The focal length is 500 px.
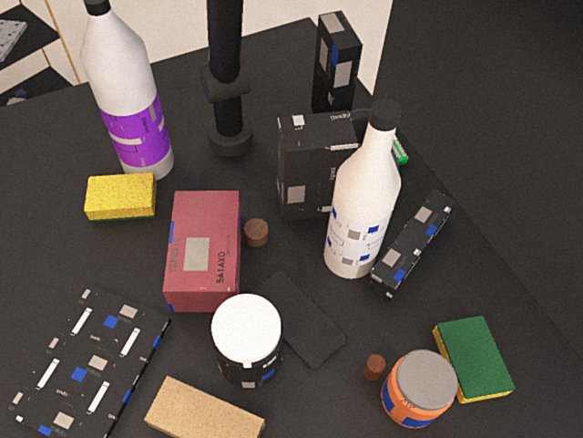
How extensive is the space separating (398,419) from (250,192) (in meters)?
0.402

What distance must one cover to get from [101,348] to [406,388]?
0.393 m

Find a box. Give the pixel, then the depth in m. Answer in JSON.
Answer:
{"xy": [203, 250], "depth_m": 0.684}

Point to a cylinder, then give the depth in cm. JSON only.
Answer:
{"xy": [256, 232], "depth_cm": 75.6}

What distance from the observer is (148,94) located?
27.60 inches

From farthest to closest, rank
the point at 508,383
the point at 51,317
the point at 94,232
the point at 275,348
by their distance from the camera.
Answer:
the point at 94,232 → the point at 51,317 → the point at 508,383 → the point at 275,348

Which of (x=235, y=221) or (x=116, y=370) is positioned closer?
(x=116, y=370)

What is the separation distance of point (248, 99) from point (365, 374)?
0.543m

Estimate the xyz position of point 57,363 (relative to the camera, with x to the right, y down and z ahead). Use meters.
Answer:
(-0.309, 0.191, 0.646)

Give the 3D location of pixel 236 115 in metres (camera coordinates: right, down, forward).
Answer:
(-0.090, -0.168, 0.812)

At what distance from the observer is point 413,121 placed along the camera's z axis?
1274 millimetres

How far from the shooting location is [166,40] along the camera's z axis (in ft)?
7.800

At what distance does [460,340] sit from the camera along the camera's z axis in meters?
0.670

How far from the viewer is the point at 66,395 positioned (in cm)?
62.4

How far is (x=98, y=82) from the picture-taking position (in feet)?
2.148

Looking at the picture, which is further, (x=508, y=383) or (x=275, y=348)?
(x=508, y=383)

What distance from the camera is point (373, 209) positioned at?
1.959ft

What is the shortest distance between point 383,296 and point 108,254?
1.359ft

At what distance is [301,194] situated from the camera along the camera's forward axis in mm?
744

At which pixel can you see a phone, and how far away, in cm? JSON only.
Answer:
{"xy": [301, 320], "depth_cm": 69.8}
